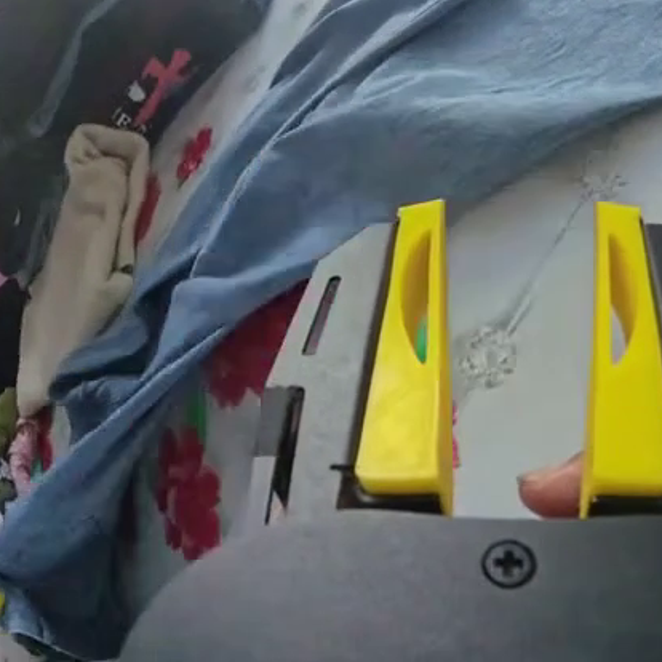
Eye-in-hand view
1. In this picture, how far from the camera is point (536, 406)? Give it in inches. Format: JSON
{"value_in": 9.0}
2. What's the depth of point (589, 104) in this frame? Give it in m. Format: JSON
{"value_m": 0.211}
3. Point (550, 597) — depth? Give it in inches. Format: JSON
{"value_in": 1.8}
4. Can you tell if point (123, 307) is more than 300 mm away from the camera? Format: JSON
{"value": true}
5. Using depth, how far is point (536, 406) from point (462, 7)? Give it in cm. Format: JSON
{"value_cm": 31.9}
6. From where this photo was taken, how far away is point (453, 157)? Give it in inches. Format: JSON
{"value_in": 10.4}
